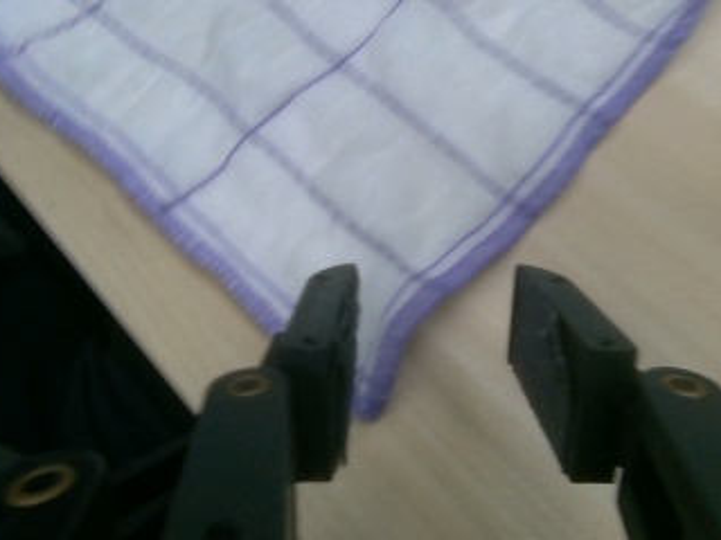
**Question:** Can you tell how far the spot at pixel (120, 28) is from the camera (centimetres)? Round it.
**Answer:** 18

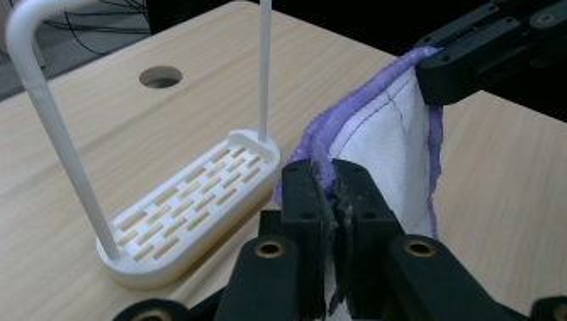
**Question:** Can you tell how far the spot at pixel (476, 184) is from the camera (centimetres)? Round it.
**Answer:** 36

